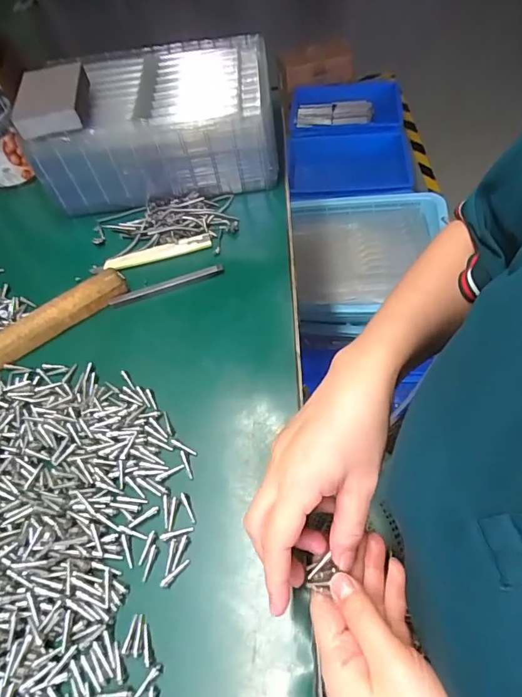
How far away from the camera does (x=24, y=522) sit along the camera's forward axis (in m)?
0.34

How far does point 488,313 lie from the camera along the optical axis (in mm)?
239

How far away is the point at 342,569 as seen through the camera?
270mm

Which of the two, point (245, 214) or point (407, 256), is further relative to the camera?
point (407, 256)

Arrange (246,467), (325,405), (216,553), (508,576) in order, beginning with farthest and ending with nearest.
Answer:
(246,467), (216,553), (325,405), (508,576)

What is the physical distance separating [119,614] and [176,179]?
0.44 metres

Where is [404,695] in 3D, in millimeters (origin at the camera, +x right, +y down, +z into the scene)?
(71, 172, 217)

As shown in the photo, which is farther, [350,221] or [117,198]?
[350,221]

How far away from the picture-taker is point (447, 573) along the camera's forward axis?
199 millimetres

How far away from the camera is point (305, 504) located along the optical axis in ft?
0.83

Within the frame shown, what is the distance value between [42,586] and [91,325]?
242mm

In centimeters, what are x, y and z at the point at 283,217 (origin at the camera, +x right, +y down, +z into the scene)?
(2.7, -16.2, 53.9)

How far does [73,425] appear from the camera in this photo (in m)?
0.38

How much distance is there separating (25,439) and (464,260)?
1.298 feet

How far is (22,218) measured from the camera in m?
0.63

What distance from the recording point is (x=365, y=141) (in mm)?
1505

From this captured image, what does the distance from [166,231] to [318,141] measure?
1184 millimetres

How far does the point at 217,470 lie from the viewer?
353 millimetres

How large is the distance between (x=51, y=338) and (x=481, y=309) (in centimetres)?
39.2

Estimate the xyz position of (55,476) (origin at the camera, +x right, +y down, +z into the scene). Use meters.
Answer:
(-0.169, 0.105, 0.359)

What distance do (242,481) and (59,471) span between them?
0.15 metres

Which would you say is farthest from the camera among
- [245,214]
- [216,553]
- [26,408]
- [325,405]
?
[245,214]

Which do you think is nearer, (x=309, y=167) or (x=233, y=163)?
(x=233, y=163)
